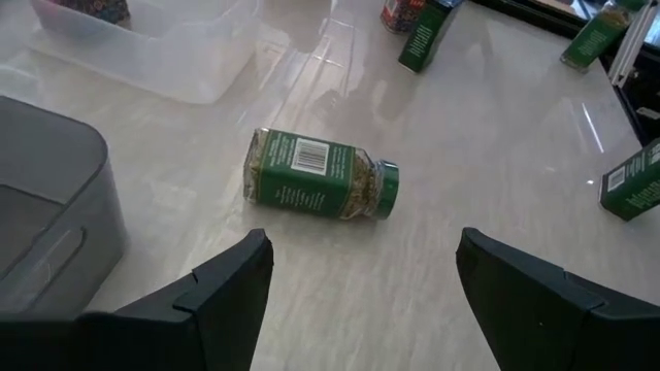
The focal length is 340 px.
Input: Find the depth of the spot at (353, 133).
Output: about 0.317 m
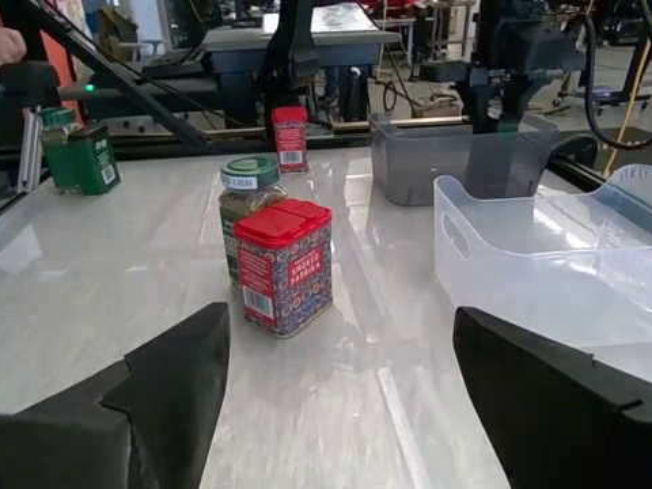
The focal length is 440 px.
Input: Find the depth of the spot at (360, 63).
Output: about 1.026 m
